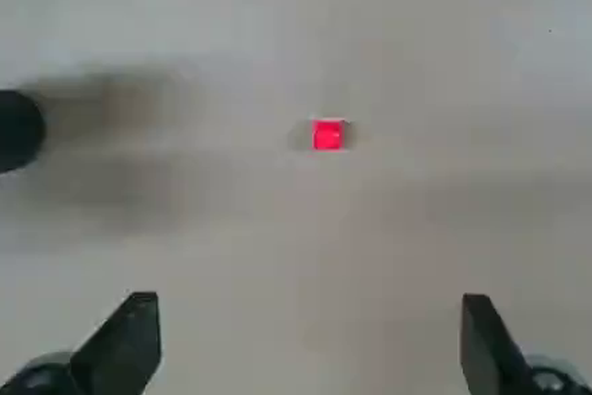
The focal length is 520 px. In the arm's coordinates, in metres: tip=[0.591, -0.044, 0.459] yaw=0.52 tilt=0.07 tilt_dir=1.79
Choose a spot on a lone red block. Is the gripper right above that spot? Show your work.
Lone red block: pixel (330, 135)
Where the gripper would land: (332, 154)
Gap right in the image ≈ -0.002 m
Gap up in the image ≈ 0.024 m
Image right, in the arm's axes = (cos(yaw), sin(yaw)) = (cos(0.52), sin(0.52)) = (0.868, 0.497)
Image up, in the arm's axes = (-sin(yaw), cos(yaw)) = (-0.497, 0.868)
Move = gap right * image right + gap up * image up = -0.002 * (0.868, 0.497) + 0.024 * (-0.497, 0.868) = (-0.014, 0.020) m
New position = tip + move = (0.591, -0.044) + (-0.014, 0.020) = (0.577, -0.024) m
Length of the move = sqrt((-0.014)^2 + 0.020^2) = 0.024 m
Lined up (within 0.02 m)? 0.024 >= 0.02, so no
